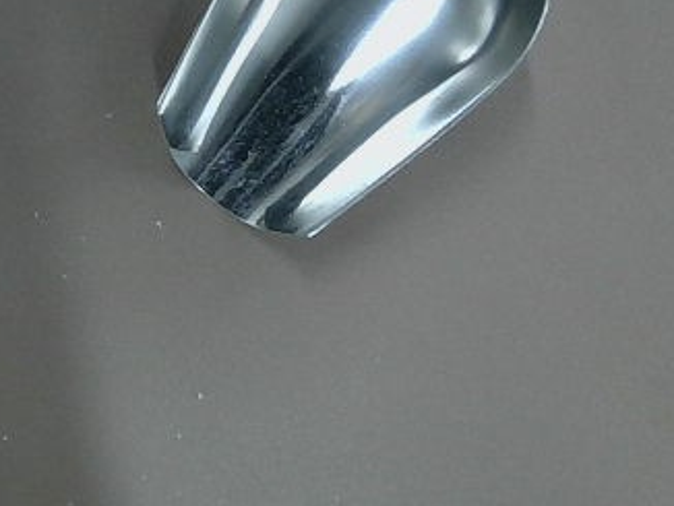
Query: At which pixel can you see the metal scoop, and how far away, in inches? Format: JSON
Result: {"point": [358, 77], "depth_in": 13}
Query: need distance the spot at pixel (x=71, y=409) to the spot at pixel (x=75, y=480)
(Unit: inches) Format: JSON
Result: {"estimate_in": 1}
